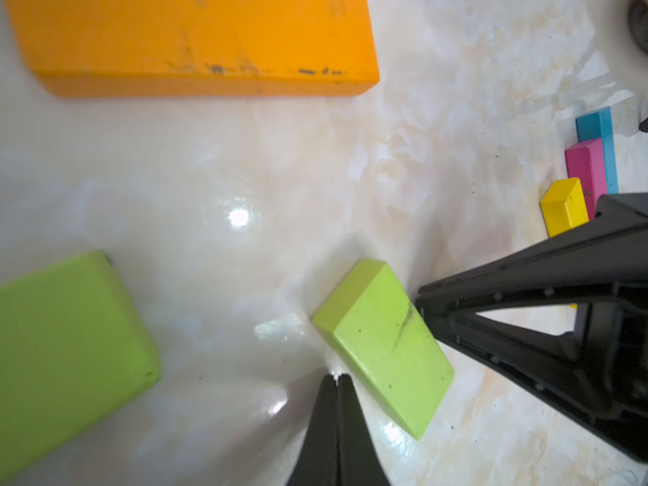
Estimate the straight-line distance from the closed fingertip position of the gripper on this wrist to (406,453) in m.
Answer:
0.054

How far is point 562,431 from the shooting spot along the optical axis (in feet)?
0.672

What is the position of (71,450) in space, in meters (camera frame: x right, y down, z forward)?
(-0.057, 0.044, 0.066)

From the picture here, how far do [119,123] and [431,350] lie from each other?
11.5cm

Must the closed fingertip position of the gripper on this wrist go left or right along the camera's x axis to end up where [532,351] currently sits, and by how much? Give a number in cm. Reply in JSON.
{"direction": "right", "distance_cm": 7.1}

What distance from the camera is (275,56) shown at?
72mm

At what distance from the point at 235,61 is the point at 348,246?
0.063m

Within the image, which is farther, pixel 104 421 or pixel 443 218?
pixel 443 218

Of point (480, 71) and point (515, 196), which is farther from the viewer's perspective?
point (515, 196)

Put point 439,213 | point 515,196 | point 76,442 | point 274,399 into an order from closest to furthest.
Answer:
1. point 76,442
2. point 274,399
3. point 439,213
4. point 515,196

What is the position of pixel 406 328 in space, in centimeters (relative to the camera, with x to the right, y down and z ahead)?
(2.9, 2.8, 9.4)

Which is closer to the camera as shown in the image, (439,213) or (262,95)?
(262,95)

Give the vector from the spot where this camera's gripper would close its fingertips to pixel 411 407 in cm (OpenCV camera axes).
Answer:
(2.5, 0.5, -0.2)

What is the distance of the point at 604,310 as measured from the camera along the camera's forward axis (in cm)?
7.8

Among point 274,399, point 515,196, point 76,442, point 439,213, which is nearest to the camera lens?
point 76,442

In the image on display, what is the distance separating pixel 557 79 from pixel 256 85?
0.237 meters

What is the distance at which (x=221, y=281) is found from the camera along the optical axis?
8.1 cm

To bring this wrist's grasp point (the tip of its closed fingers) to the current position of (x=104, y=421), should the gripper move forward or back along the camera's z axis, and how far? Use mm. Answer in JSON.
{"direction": "back", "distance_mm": 27}

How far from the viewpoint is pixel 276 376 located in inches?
3.53

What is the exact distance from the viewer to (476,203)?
143 mm

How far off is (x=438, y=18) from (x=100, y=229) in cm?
15.6

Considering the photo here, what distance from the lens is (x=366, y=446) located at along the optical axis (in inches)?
2.57

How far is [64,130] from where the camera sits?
63 millimetres

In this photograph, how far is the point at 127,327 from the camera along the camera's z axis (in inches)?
2.28

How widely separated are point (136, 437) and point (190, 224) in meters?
0.052

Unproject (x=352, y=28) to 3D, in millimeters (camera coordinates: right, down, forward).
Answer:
(9, -63, 84)
